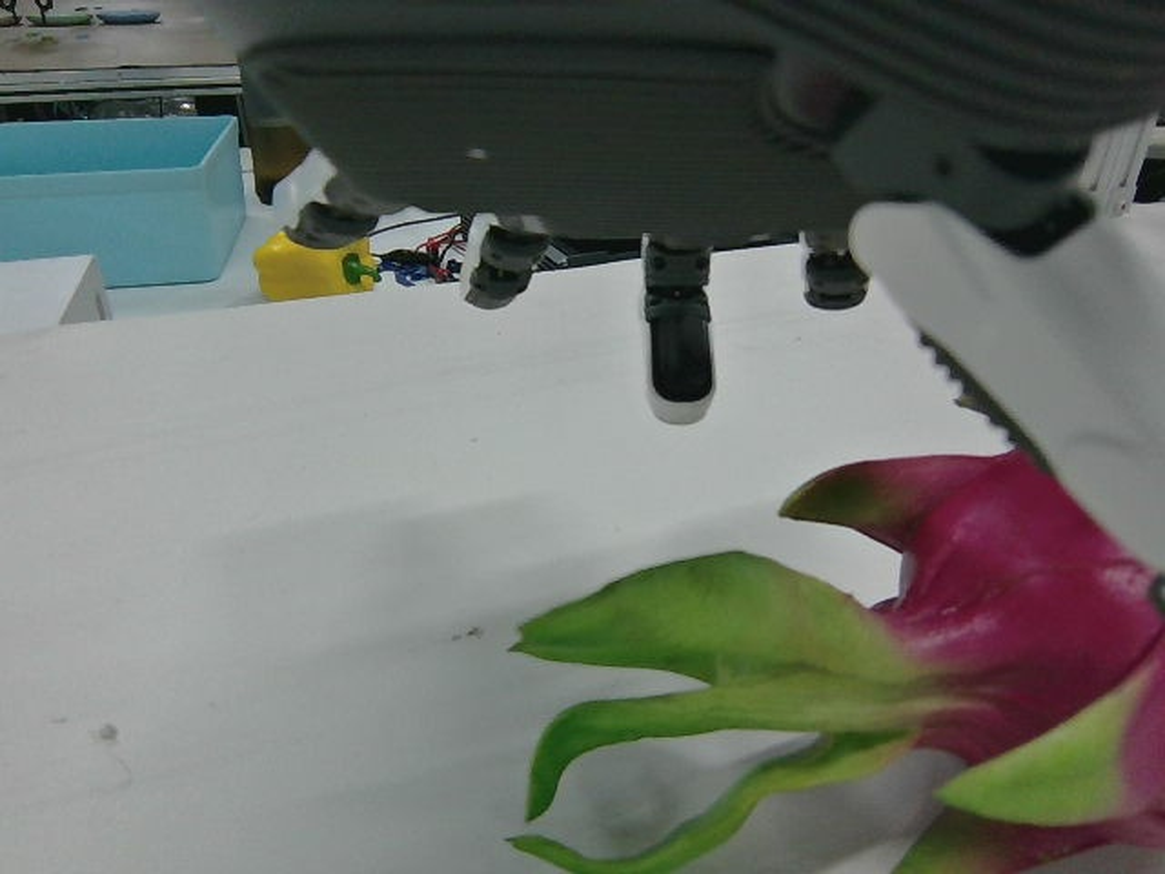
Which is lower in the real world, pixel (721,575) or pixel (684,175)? pixel (721,575)
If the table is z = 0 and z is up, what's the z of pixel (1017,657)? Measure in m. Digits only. 0.069
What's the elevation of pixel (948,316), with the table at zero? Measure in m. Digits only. 0.165
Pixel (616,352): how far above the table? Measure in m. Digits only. 0.000
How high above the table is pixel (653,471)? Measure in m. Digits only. 0.000
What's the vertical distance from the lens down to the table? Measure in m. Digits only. 0.201
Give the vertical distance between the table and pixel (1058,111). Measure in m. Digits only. 0.188
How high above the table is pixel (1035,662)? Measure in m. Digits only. 0.069
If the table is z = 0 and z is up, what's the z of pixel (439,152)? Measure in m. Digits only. 0.179
